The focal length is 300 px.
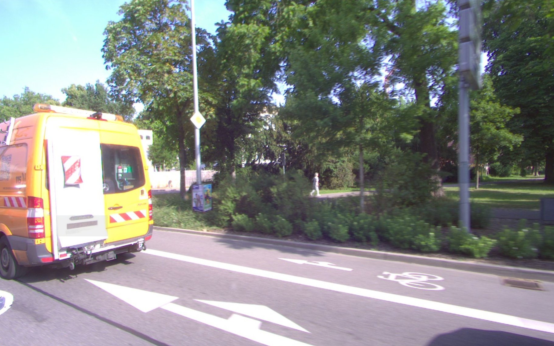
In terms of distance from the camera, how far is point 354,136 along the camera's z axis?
877 centimetres

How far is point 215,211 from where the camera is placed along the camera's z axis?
35.5 ft

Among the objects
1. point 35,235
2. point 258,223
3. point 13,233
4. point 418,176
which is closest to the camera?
point 35,235

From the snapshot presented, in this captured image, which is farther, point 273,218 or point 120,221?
point 273,218

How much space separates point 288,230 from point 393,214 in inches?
114

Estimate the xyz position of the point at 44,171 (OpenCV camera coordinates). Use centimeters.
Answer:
(-329, -1, 426)

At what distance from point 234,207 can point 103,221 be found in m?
4.36

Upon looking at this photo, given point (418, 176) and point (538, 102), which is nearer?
point (418, 176)

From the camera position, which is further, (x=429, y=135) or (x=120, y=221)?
(x=429, y=135)

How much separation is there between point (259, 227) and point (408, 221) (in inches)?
148

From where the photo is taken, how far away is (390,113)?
32.4 feet

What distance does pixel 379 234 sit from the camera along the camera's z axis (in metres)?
7.30

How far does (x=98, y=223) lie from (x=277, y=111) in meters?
5.87

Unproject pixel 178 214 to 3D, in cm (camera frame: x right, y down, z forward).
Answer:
(-332, 135, 1009)

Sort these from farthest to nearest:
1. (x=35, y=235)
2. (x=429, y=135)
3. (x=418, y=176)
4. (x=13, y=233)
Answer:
(x=429, y=135) → (x=418, y=176) → (x=13, y=233) → (x=35, y=235)

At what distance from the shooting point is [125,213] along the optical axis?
5100 mm

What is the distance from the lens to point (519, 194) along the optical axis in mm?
20395

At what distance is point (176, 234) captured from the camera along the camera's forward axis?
27.7ft

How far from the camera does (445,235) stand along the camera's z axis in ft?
23.1

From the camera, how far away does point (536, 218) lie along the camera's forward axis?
907 centimetres

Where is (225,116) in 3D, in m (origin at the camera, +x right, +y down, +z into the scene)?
(-3.96, -4.20, 23.22)

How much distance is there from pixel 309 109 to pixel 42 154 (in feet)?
19.1

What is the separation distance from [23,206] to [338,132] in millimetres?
7060
